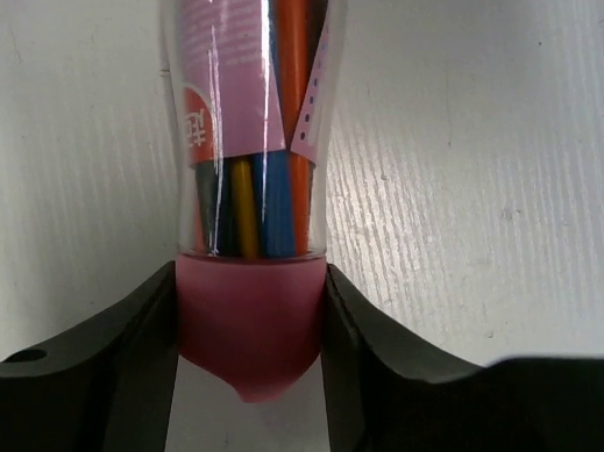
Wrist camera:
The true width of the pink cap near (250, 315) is 3.8 cm.
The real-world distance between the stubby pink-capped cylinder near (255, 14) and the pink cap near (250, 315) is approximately 7.2 cm.
